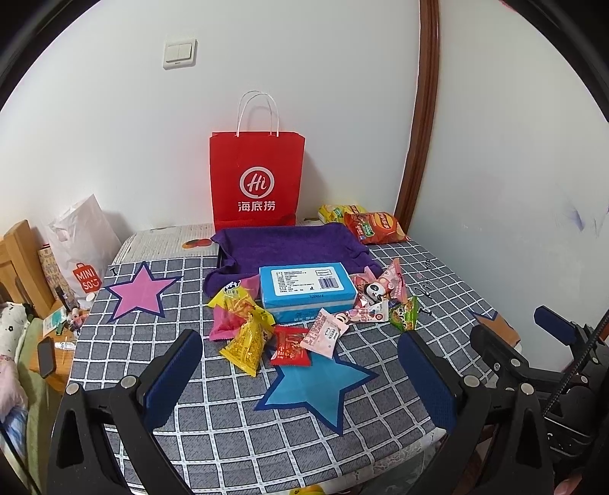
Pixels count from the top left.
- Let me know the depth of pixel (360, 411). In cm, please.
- 25.3 cm
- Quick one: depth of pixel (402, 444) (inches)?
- 8.1 in
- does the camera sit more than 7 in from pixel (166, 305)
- Yes
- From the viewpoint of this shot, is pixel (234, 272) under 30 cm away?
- No
